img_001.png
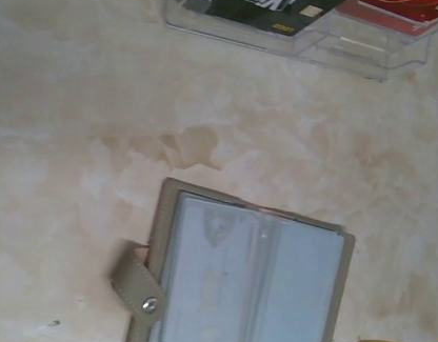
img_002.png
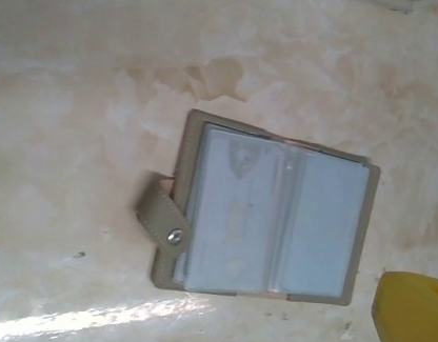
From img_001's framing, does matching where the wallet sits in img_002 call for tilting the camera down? yes
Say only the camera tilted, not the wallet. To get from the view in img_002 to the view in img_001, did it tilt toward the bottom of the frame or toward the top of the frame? toward the top of the frame
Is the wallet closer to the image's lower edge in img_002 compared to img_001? no
